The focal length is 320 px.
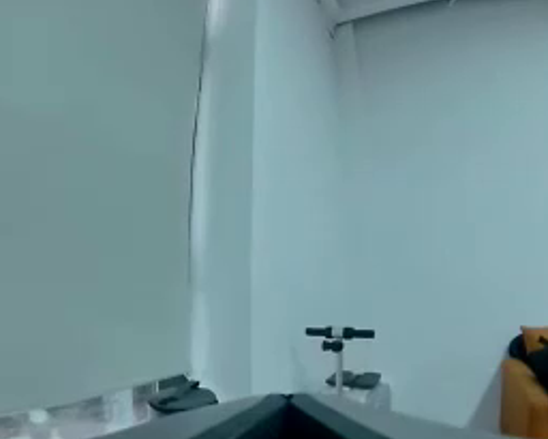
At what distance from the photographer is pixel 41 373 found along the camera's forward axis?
20.24 inches

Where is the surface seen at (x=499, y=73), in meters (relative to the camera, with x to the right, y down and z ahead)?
(1.240, -0.812, 1.484)

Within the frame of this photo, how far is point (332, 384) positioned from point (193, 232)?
0.724 meters

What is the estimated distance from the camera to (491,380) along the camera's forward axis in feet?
4.222

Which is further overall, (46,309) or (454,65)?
(454,65)

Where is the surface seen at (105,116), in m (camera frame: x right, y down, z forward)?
(-0.409, -0.253, 0.719)

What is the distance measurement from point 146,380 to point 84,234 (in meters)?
0.398

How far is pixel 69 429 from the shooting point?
0.699 metres

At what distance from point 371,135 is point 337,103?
0.885ft

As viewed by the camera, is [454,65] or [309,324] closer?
[309,324]

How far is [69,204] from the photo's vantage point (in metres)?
0.622

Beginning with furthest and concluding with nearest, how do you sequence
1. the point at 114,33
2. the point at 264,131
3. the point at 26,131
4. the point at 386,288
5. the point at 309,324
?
the point at 386,288, the point at 309,324, the point at 264,131, the point at 114,33, the point at 26,131

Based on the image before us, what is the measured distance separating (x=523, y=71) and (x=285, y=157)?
149.2 cm

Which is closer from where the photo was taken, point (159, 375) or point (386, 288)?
point (159, 375)

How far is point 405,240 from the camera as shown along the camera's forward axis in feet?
5.181

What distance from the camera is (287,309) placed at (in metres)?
1.031

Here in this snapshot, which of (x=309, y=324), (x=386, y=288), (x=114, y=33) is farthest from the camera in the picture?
(x=386, y=288)

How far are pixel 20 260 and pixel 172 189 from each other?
455 millimetres

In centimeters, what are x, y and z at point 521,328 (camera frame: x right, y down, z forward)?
(114.9, 50.1, 123.6)

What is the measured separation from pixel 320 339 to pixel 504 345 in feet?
3.067

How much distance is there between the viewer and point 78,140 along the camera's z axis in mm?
652

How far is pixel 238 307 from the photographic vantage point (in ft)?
2.810

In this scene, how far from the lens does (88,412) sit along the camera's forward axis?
76.1 cm
